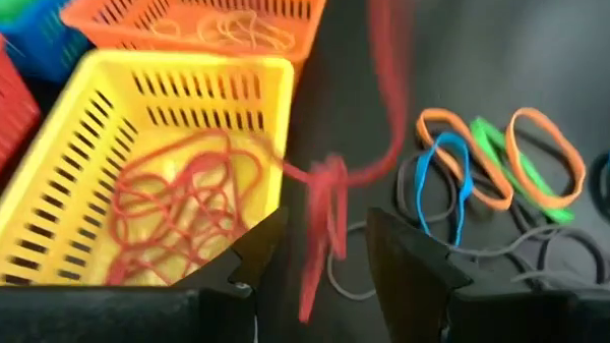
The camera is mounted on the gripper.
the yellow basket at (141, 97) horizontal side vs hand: Left
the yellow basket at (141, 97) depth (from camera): 7.8 in
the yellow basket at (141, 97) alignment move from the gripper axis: Left: 4.2 in, up: 1.0 in
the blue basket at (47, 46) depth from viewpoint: 8.6 in
